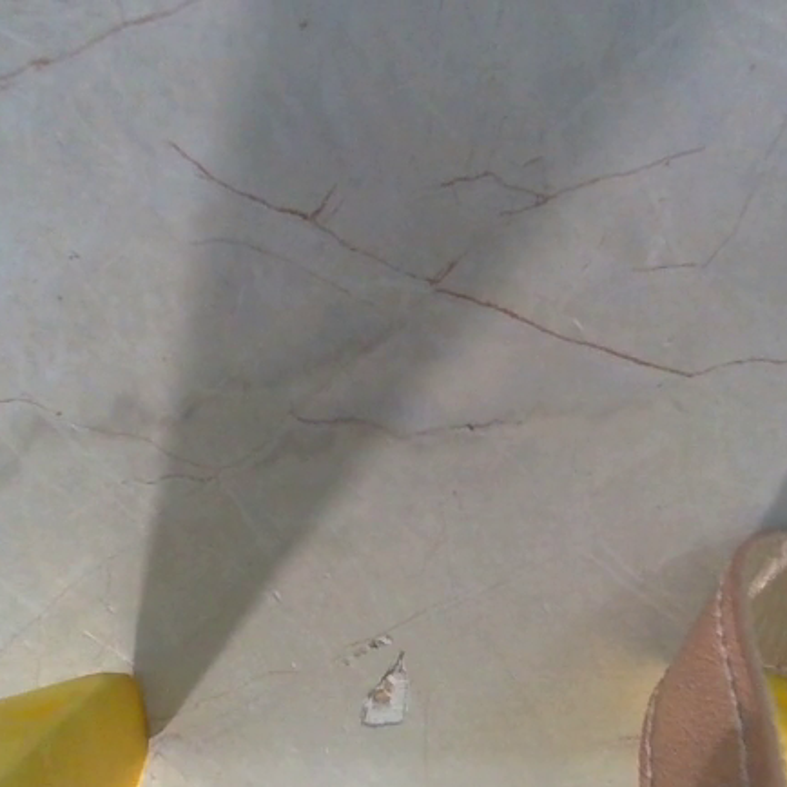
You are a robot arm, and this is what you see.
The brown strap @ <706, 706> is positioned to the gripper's right.
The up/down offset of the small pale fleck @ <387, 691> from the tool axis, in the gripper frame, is 0.002 m up.
